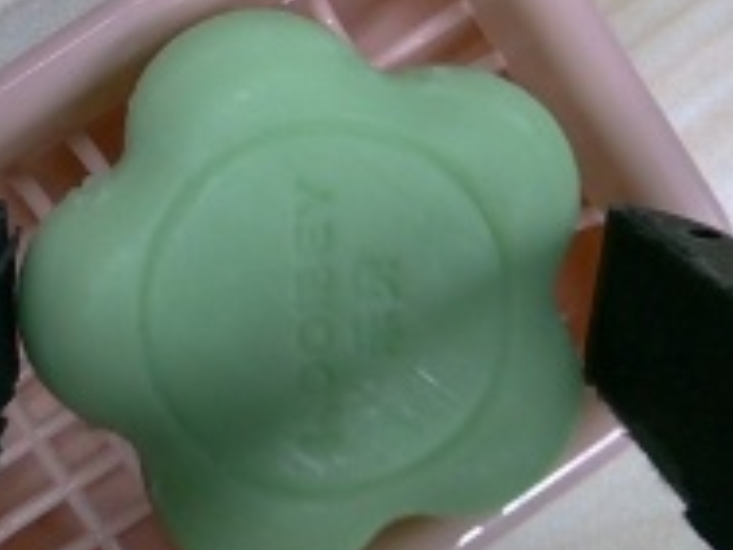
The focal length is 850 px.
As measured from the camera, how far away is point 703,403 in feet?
0.28

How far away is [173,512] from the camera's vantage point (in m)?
0.09

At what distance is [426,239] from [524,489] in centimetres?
3.1

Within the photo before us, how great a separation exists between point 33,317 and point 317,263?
2.9 cm

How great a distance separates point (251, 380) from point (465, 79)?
38 mm

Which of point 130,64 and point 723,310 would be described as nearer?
point 723,310

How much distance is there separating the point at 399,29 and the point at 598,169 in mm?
35

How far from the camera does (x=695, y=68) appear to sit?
0.15 meters

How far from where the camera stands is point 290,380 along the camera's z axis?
0.292 feet

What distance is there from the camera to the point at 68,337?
87 mm

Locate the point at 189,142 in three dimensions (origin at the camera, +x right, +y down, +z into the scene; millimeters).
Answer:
(-18, -14, 85)

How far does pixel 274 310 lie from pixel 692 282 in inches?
1.57

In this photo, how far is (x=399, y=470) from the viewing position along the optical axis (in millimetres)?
93

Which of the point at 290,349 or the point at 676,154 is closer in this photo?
the point at 290,349

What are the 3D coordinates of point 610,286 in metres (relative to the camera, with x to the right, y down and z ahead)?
(0.026, 0.001, 0.097)

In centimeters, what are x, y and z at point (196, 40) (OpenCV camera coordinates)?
(-1.6, -2.2, 7.5)

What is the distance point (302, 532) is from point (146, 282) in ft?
0.10

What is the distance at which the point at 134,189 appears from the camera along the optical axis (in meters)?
0.09

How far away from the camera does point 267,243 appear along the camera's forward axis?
0.285ft

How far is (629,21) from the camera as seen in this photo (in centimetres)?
14.5
